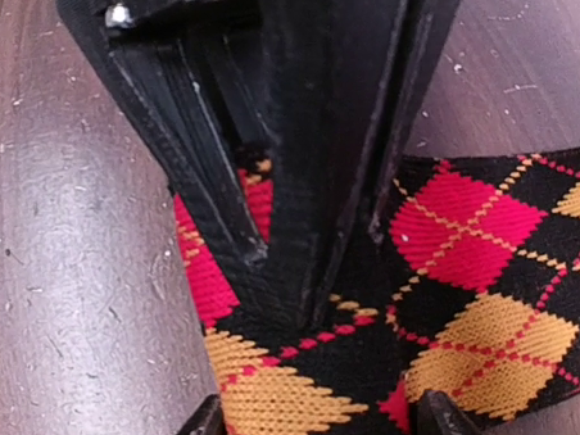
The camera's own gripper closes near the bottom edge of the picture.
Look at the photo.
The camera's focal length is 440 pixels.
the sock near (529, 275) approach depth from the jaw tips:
0.029 m
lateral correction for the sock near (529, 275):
Right
